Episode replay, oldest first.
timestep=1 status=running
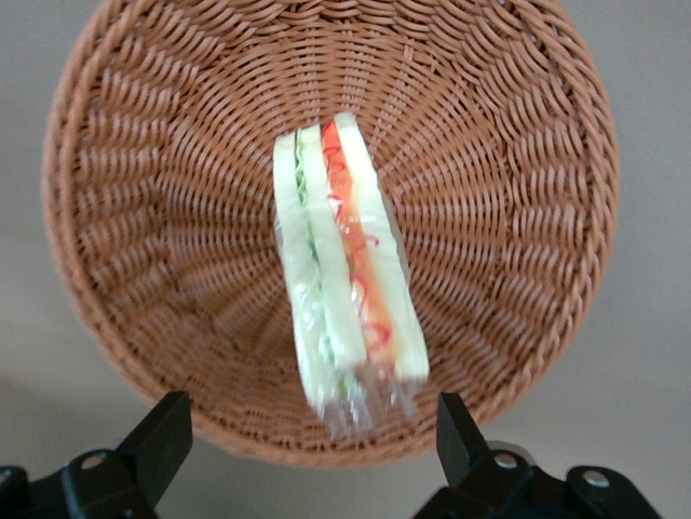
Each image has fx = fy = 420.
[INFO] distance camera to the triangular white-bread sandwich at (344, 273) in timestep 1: 17.3 centimetres.
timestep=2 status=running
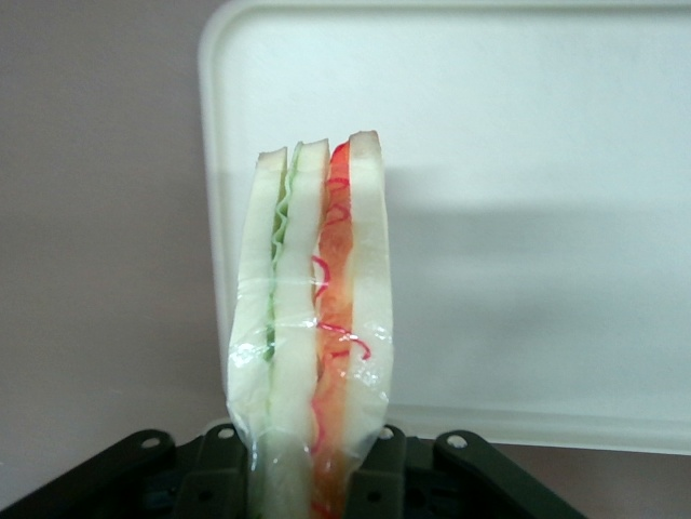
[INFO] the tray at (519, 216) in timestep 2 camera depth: 25.1 centimetres.
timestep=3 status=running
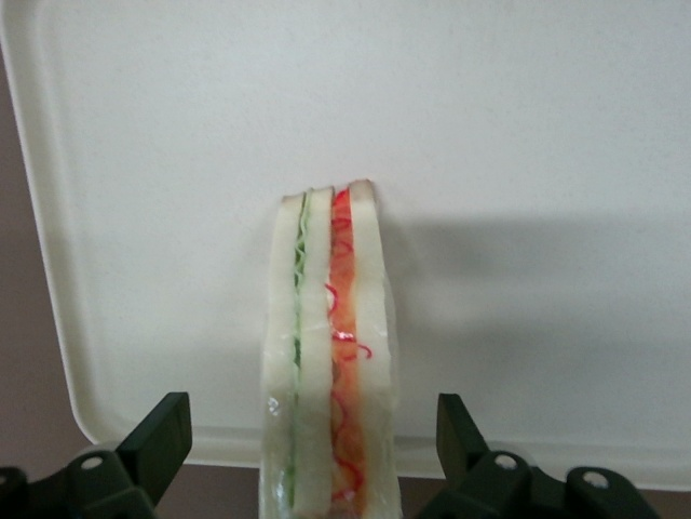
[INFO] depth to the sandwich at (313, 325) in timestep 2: 11.6 centimetres.
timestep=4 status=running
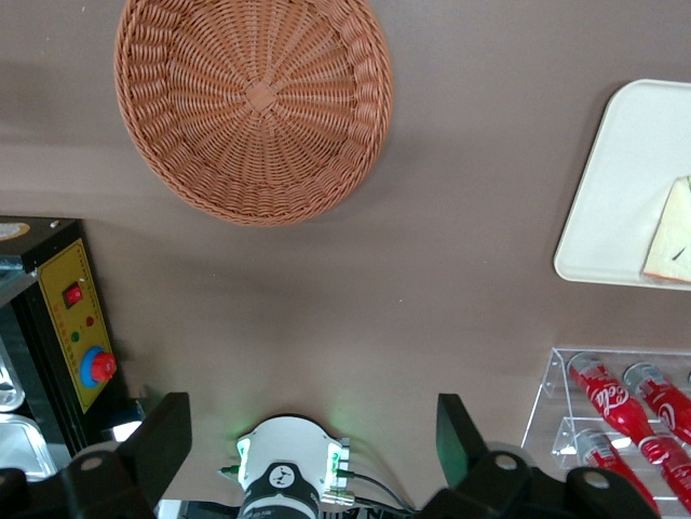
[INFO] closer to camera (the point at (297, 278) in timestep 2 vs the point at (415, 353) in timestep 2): The point at (297, 278) in timestep 2.
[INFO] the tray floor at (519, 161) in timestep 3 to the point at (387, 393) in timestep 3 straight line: 13.0 centimetres.
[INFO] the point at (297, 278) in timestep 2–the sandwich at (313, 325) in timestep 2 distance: 1.4 centimetres.
